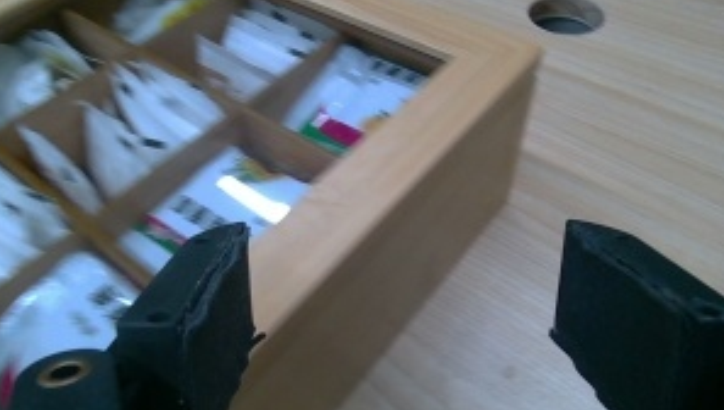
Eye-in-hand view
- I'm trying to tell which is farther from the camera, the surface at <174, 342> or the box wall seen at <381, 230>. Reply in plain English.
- The box wall seen at <381, 230> is further away.
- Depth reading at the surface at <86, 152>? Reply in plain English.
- Somewhere near 21.4 centimeters.
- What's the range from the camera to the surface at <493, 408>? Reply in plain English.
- It's about 19.6 centimeters away.
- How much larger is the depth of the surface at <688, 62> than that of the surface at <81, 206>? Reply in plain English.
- Depth difference is 14.1 centimeters.
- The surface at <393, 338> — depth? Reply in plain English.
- Maybe 21.4 centimeters.
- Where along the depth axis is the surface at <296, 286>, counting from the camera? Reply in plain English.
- About 13.6 centimeters.
